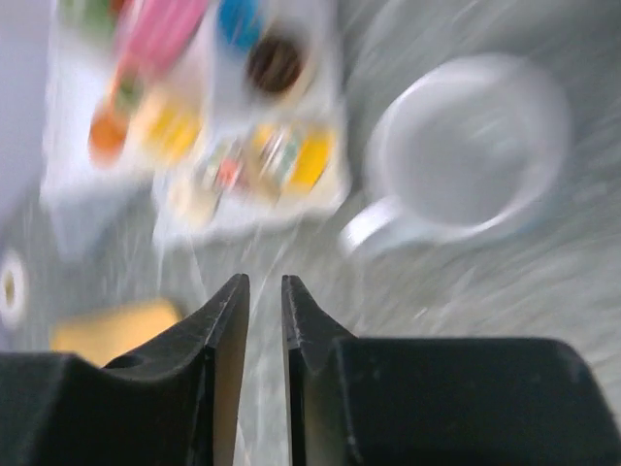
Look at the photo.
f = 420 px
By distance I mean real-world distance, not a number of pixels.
Input: The spot at pixel (309, 32) to the spot at pixel (188, 183), how far? No need to be exact. Spell it out.
Output: Eighteen centimetres.
Input: For the spot at pixel (618, 55) and the spot at pixel (309, 32), whose distance to the camera is larger?
Output: The spot at pixel (309, 32).
Input: the depth at the white mug at (469, 155)? No need to be exact. Spell it out.
Output: Thirty centimetres.
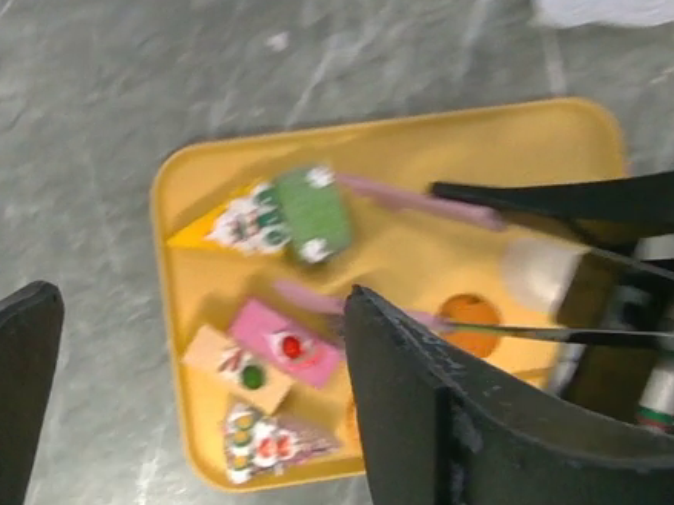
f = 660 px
Input: The pink cake at (289, 343) to the green cake at (303, 215), how far? No need to be exact. Spell it out.
Output: Eight centimetres.
Input: For the spot at pixel (401, 387) and the green cake at (303, 215), whose distance to the camera is larger?
Output: The green cake at (303, 215).
Input: the depth at the pink cake at (289, 343)? No need to be exact. Spell it out.
Output: Thirty-nine centimetres.
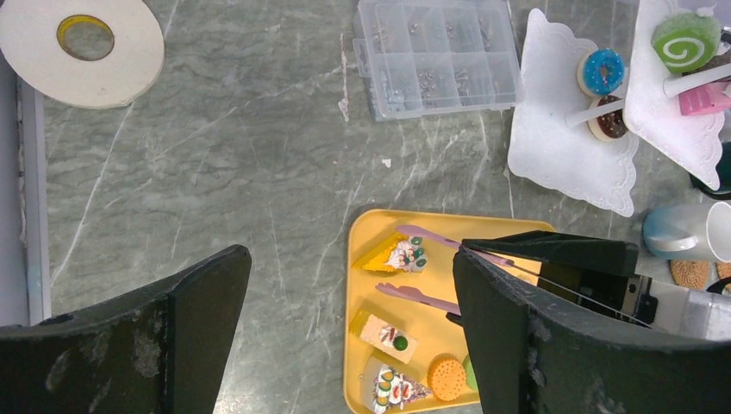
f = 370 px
Input: The spot at pixel (525, 217) to the green swirl cake at (685, 40), how far? No need to be exact. Spell it out.
Output: Twenty-six centimetres.
Input: the depth at the yellow tray at (366, 226)? No need to be exact. Spell it out.
Output: Forty-two centimetres.
